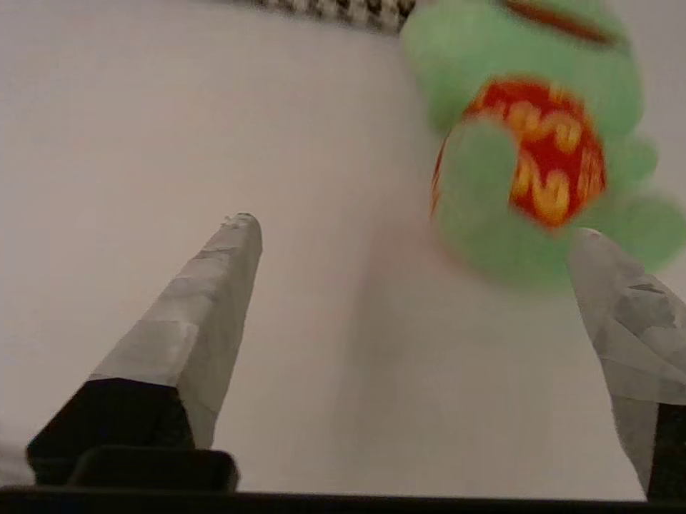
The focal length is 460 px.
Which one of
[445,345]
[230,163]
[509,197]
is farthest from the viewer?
[230,163]

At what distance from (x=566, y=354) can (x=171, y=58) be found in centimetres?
31.5

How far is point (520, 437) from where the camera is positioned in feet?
0.622

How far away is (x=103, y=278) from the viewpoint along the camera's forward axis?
23.4 cm

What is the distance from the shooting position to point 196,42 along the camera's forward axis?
1.118 ft

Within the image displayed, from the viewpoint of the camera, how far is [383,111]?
0.983 ft

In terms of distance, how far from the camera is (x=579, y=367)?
20.6 cm

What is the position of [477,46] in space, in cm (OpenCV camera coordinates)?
(5.9, -9.2, 19.8)

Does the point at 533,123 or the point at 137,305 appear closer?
the point at 533,123

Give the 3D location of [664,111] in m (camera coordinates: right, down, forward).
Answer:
(0.221, -0.101, 0.301)

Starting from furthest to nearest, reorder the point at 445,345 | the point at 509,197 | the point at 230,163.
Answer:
the point at 230,163, the point at 445,345, the point at 509,197

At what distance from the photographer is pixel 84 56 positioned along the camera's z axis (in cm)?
33.2

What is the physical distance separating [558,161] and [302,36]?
0.245m

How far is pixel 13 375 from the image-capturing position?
0.209 m

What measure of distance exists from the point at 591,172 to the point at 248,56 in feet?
0.832

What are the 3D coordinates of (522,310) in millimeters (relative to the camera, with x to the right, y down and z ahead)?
(88, 26, 221)

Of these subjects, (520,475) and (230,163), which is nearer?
(520,475)

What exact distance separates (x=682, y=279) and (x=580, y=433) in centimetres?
10.8

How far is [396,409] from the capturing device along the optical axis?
19.7cm

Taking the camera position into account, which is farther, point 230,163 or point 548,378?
point 230,163

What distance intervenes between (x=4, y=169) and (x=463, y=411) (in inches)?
11.15

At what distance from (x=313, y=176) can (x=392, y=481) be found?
6.54 inches

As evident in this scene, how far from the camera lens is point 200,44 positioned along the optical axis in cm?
34.0
